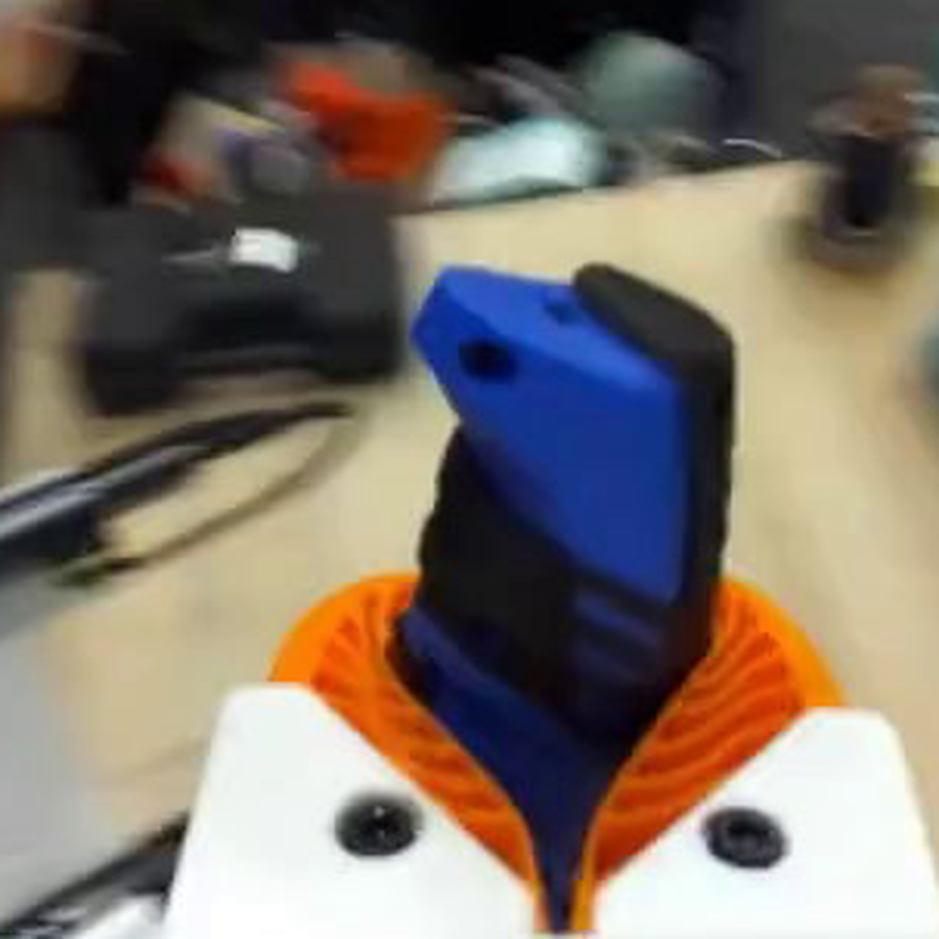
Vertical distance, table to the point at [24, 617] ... 261 millimeters
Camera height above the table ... 539 millimeters
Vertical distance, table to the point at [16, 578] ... 272 millimeters
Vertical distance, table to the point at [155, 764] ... 0 millimeters
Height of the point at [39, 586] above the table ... 265 millimeters
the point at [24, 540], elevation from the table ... 285 millimeters
